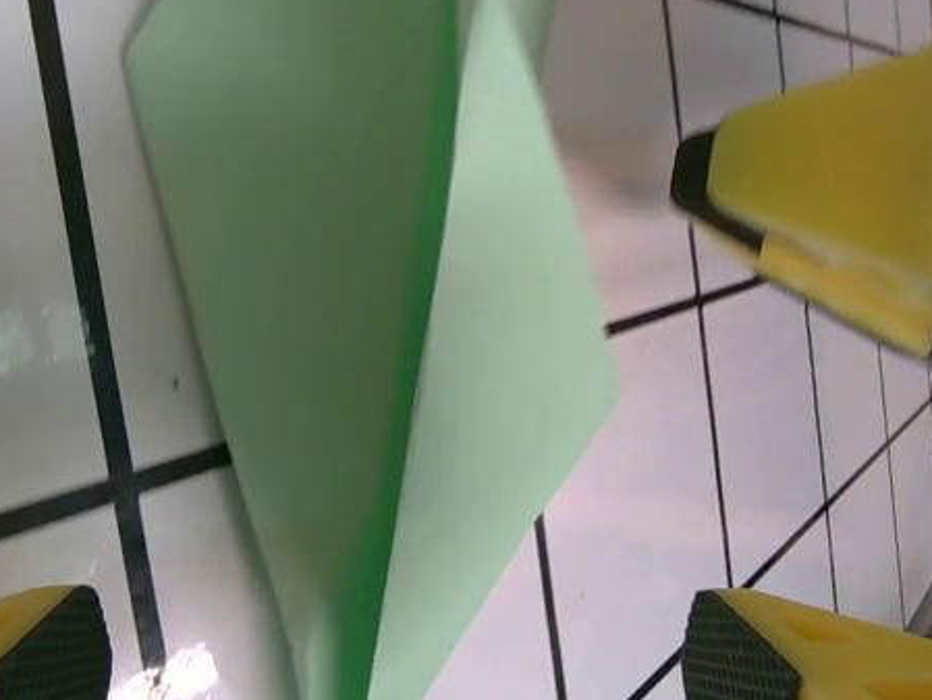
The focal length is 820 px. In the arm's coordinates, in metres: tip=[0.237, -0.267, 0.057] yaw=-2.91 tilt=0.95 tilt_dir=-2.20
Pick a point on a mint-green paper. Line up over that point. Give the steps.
Mint-green paper: pixel (293, 144)
Going straight down, the gripper lands at: (174, 571)
Offset right in the picture ≈ 0.004 m
Offset up in the picture ≈ 0.064 m
Picture right, in the arm's axes = (cos(yaw), sin(yaw)) = (cos(-2.91), sin(-2.91)) = (-0.973, -0.230)
Picture up, in the arm's axes = (-sin(yaw), cos(yaw)) = (0.230, -0.973)
Move = offset right × picture right + offset up × picture up = 0.004 × (-0.973, -0.230) + 0.064 × (0.230, -0.973) = (0.011, -0.063) m
New position = tip + move = (0.237, -0.267) + (0.011, -0.063) = (0.248, -0.330) m
Distance to move = √(0.011² + (-0.063)²) = 0.064 m
Lined up already (within 0.02 m)? 0.064 ≥ 0.02, so no
